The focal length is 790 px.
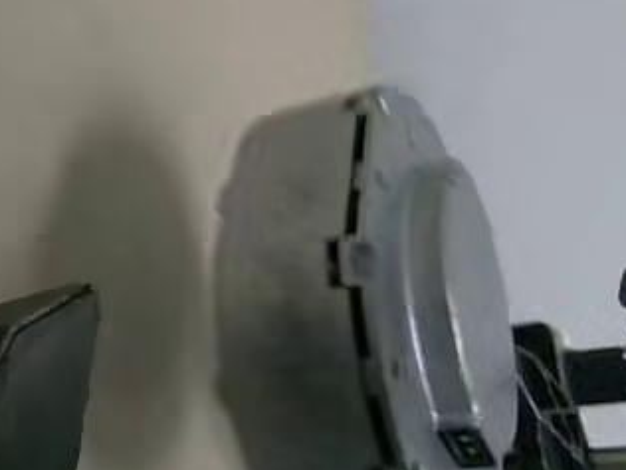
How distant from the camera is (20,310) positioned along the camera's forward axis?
91mm

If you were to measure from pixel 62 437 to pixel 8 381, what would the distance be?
2.1 centimetres

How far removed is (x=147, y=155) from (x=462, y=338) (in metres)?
0.11

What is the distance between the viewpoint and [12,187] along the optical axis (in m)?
0.14

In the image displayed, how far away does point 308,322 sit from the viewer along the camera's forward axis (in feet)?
0.41

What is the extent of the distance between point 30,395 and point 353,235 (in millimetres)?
58

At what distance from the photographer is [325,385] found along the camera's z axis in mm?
124

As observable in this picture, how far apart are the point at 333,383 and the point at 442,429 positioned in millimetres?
24

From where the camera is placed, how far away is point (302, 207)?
0.429ft

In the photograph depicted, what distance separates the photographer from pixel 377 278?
0.12m

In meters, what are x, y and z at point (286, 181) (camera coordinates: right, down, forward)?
(-0.005, -0.009, 0.136)

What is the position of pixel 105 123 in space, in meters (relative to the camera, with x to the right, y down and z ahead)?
(-0.051, -0.027, 0.189)

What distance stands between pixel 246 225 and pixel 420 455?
1.88 inches

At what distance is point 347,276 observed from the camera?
0.399 ft

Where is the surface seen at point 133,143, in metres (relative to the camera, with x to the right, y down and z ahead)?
(-0.047, -0.024, 0.204)

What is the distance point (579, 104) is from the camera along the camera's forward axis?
2.897ft

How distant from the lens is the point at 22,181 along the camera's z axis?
14.9 cm
